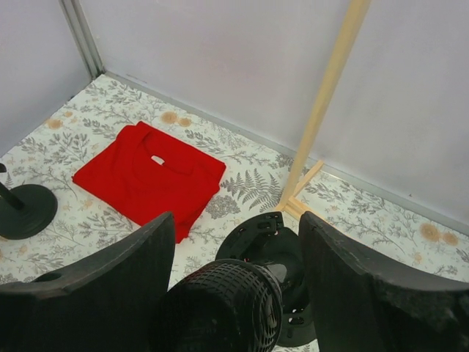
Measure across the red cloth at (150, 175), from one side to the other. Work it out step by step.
Actual size ≈ 19.4 cm
Edge pixels: (125, 215), (174, 138)
Size in the image = √((174 - 125)² + (215 - 138)²) = 91 px
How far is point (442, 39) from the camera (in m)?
0.421
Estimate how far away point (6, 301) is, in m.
0.044
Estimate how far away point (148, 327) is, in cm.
10.5
